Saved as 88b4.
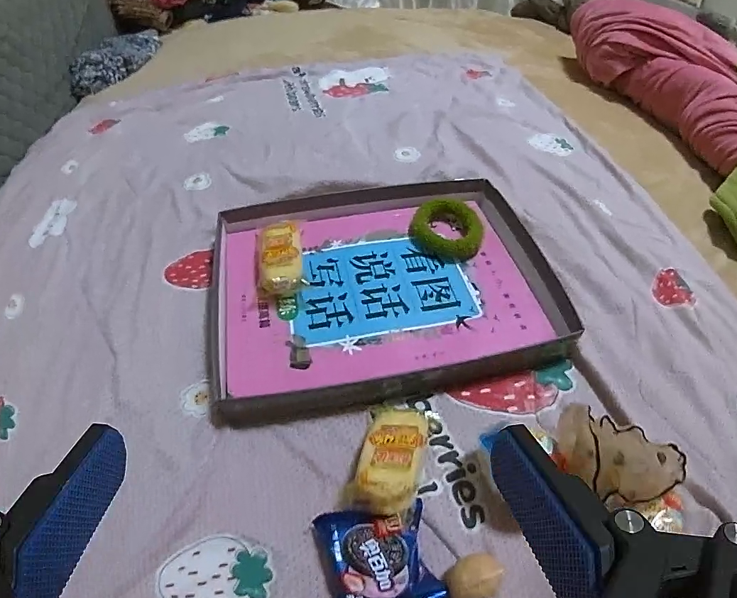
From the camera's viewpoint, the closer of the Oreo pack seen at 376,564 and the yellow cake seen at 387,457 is the Oreo pack.
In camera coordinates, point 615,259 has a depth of 433 mm.
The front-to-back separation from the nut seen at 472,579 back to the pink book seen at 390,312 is 173 mm.
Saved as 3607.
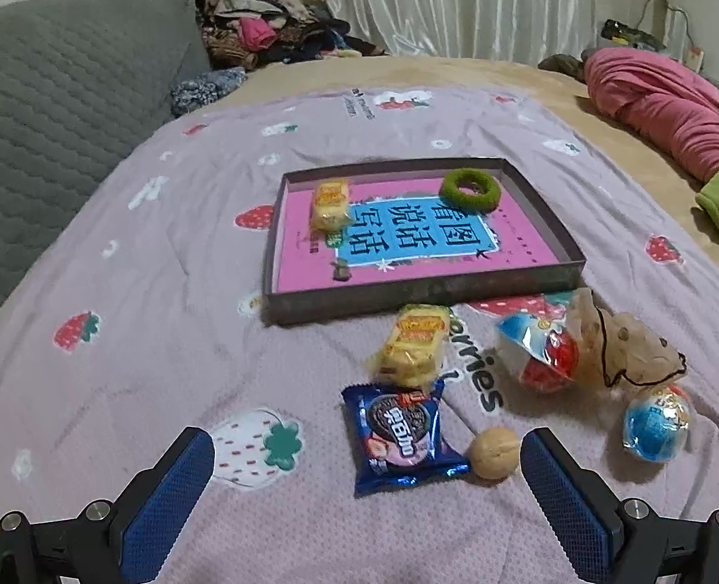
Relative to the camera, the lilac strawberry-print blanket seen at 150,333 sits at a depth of 308 mm.
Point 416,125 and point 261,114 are 358 mm apart.
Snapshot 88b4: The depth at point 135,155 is 565 mm.
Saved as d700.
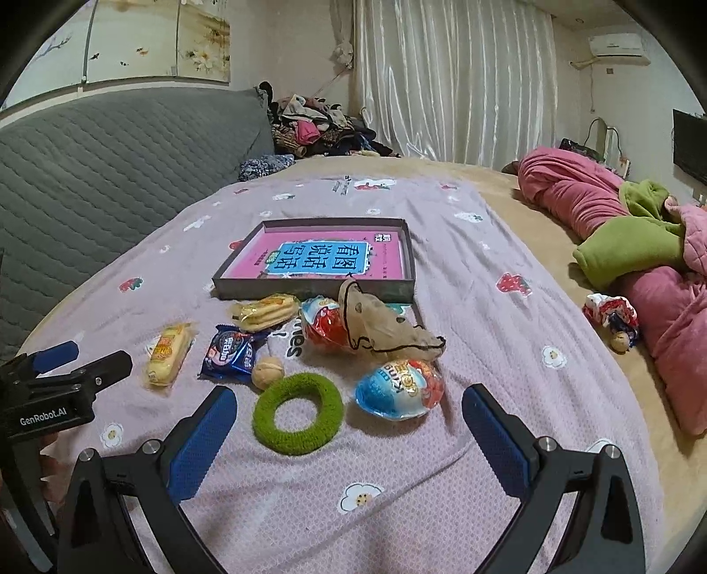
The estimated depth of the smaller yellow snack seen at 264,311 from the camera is 302 mm.
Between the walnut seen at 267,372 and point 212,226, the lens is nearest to the walnut seen at 267,372.
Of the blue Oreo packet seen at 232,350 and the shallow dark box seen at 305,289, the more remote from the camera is the shallow dark box.
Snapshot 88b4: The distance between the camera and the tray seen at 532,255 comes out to 414 mm.
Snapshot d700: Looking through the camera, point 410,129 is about 2071 mm away.
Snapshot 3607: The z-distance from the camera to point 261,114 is 742 mm.
